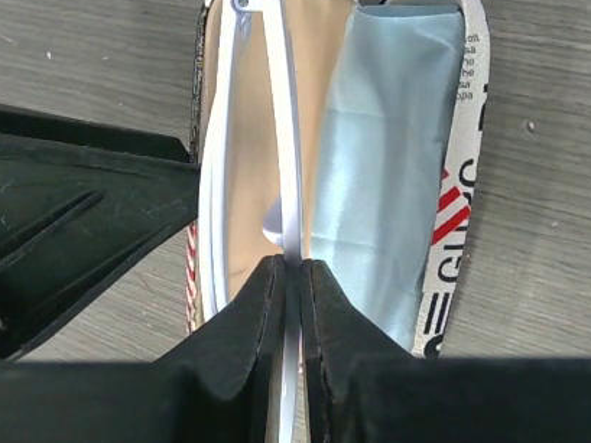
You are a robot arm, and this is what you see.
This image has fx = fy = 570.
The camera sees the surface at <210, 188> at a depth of 14.7 centimetres.
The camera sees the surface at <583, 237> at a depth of 19.3 centimetres.
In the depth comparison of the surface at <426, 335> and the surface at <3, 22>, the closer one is the surface at <426, 335>.
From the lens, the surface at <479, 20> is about 14.8 centimetres away.
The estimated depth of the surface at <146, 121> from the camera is 26.2 centimetres.
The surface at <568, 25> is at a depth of 17.8 centimetres.
